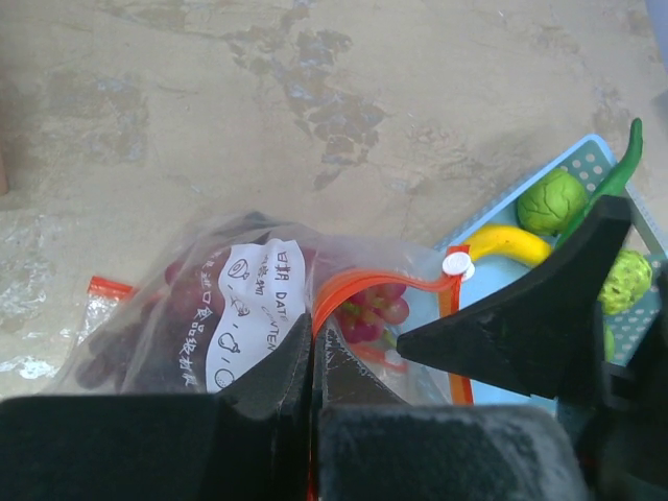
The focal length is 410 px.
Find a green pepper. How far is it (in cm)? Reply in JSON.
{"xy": [613, 185], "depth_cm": 37.6}
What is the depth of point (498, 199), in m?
0.445
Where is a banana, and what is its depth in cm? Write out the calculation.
Pixel: (511, 242)
Opposite edges: (506, 256), (509, 225)
Size in pixels = sqrt((509 - 506)**2 + (256 - 225)**2) = 31 px
True size ~ 3.1 cm
Distance = focal length * true size / size in pixels = 410 * 3.1 / 31 = 41.0 cm
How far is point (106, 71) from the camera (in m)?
0.337
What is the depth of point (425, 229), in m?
0.415
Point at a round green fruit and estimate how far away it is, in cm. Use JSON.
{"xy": [548, 206], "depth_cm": 40.5}
